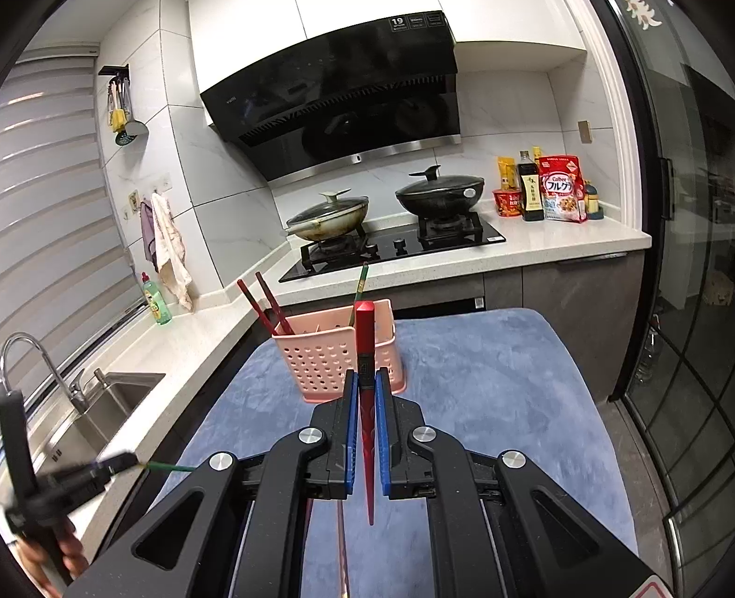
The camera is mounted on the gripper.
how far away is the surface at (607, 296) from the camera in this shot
approx. 714 millimetres
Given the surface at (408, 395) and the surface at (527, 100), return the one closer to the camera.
the surface at (408, 395)
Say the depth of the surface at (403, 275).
approx. 785 millimetres
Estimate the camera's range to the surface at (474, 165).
approx. 1131 millimetres
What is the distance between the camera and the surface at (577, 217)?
approx. 816 millimetres
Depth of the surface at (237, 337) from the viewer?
approx. 737 millimetres
